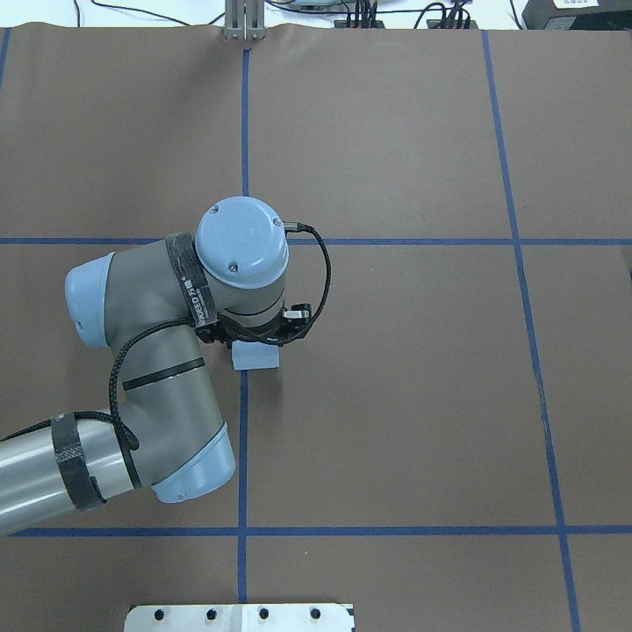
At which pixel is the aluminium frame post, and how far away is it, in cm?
(244, 19), 99.1 cm
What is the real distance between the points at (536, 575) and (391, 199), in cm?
54.2
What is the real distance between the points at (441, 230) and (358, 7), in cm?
50.4
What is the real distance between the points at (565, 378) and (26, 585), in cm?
73.7
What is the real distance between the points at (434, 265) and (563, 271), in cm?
18.6
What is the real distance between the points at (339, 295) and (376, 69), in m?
0.417
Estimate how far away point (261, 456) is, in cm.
78.9
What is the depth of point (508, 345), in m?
0.851
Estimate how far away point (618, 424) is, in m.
0.814
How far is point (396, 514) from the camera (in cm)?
76.5
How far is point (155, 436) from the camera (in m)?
0.504
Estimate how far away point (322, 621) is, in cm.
70.9
